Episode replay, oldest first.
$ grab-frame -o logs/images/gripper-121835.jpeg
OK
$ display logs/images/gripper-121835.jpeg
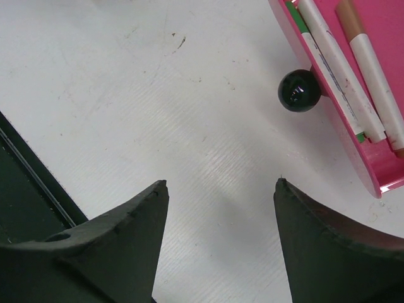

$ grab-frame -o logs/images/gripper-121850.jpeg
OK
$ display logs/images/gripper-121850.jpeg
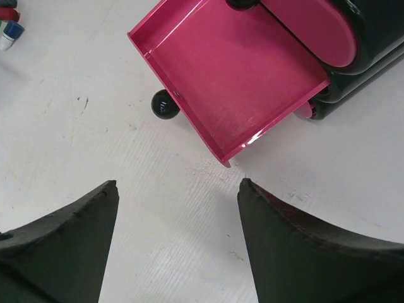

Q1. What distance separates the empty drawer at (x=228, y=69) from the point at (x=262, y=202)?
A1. 0.203 metres

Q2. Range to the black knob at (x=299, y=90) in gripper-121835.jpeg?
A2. 0.179 metres

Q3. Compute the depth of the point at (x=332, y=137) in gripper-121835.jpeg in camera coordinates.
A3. 0.301 metres

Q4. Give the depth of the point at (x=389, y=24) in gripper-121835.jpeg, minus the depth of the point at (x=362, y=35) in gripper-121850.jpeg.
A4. 0.029 metres

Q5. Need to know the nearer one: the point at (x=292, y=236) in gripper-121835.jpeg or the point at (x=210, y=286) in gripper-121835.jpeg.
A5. The point at (x=292, y=236) in gripper-121835.jpeg

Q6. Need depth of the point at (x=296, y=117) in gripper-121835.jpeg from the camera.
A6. 0.311 metres

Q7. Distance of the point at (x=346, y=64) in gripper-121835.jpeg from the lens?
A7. 0.182 metres

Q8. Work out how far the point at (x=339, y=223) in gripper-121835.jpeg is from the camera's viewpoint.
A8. 0.083 metres

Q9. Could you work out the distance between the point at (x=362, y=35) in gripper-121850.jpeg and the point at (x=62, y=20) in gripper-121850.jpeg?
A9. 0.437 metres

